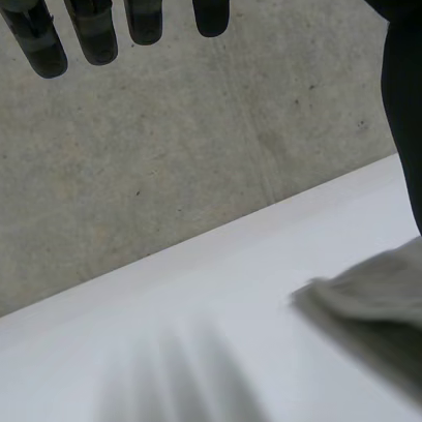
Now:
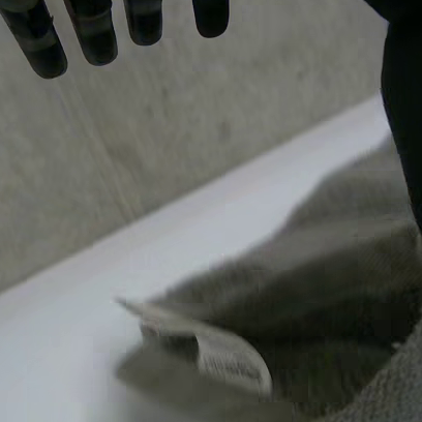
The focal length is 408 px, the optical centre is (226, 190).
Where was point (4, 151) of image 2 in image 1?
[176, 129]
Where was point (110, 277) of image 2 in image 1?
[263, 247]
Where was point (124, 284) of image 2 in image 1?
[279, 254]
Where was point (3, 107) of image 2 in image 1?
[179, 91]
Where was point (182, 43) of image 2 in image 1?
[332, 42]
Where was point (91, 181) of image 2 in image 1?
[242, 162]
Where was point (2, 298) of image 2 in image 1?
[164, 254]
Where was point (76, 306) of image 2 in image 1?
[237, 266]
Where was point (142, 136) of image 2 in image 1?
[288, 125]
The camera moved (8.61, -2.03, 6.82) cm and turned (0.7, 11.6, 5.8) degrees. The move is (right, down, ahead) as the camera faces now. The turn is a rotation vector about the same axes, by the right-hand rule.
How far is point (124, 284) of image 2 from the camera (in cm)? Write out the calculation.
Same point in image 1: (279, 254)
Lens distortion: small
Corrected for the turn = (279, 254) rotated by (-0.7, -11.6, -5.8) degrees = (203, 257)
Disparity in x = 203 − 124 = 79 px
Pixels from centre = 203 − 226 = -23 px
Depth = (focal length × move right − pixels from centre × move ahead) ÷ disparity = (408 × 8.61 − (-23) × 6.82) ÷ 79 = (3512.88 − (-156.86)) ÷ 79 = 3669.74 ÷ 79 = 46.5 cm
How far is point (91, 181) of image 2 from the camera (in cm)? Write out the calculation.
Same point in image 1: (242, 162)
Lens distortion: small
Corrected for the turn = (242, 162) rotated by (-0.7, -11.6, -5.8) degrees = (156, 169)
Disparity in x = 156 − 91 = 65 px
Pixels from centre = 156 − 226 = -70 px
Depth = (focal length × move right − pixels from centre × move ahead) ÷ disparity = (408 × 8.61 − (-70) × 6.82) ÷ 65 = (3512.88 − (-477.4)) ÷ 65 = 3990.28 ÷ 65 = 61.4 cm
